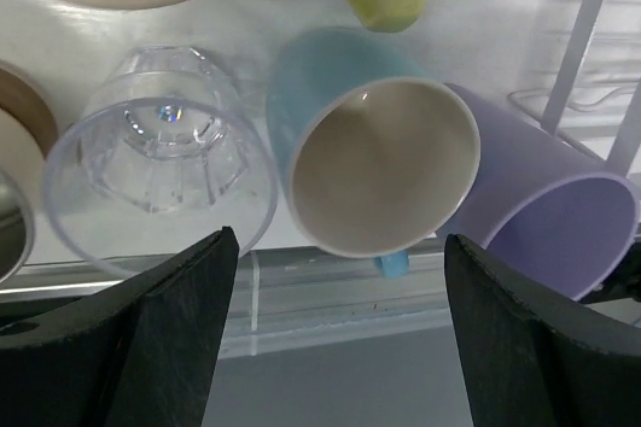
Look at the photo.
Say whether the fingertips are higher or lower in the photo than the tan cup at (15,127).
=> lower
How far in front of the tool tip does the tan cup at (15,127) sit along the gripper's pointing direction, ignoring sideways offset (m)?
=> 0.059
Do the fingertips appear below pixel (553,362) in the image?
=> no
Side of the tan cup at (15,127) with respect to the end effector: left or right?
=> left
